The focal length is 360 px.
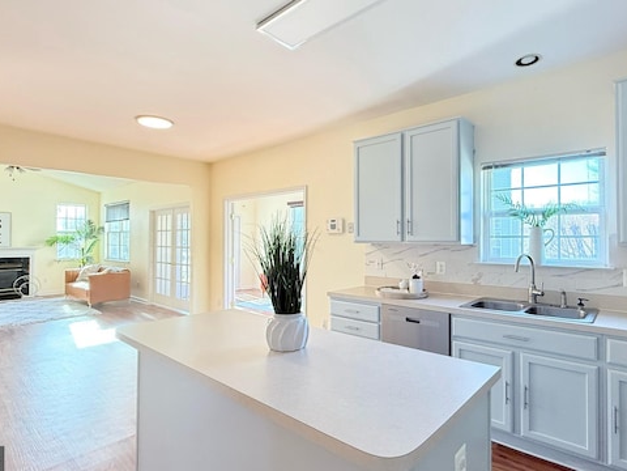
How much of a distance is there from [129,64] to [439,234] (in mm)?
2518

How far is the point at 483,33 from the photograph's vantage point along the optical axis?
2019 mm

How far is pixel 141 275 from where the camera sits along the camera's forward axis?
8118mm

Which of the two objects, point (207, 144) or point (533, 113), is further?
point (207, 144)

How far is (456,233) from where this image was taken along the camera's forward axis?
265 centimetres

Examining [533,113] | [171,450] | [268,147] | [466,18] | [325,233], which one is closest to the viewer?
[171,450]

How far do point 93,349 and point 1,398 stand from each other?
1.34 m

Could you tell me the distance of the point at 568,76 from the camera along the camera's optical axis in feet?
7.71

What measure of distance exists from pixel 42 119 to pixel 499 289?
4.48 m

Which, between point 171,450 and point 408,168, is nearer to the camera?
point 171,450

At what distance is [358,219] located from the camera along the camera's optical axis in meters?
3.31

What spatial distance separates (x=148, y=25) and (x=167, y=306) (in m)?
6.01

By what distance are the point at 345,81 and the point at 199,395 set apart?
7.55ft

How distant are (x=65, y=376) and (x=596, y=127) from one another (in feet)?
16.2

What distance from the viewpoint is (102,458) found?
232cm

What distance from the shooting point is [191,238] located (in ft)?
19.1

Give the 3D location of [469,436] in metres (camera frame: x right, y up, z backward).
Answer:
(0.50, -0.63, -1.11)

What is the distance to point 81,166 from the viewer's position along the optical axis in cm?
452

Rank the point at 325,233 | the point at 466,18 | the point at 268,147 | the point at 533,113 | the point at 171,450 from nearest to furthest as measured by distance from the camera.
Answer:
the point at 171,450 → the point at 466,18 → the point at 533,113 → the point at 325,233 → the point at 268,147

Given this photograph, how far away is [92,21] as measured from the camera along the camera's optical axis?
2.11 m

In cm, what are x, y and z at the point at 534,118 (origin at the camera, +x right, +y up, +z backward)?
(163, 86, -252)

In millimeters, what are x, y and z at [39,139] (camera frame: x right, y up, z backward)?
(-2945, 1045, -4239)

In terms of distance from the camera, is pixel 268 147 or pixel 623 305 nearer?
pixel 623 305
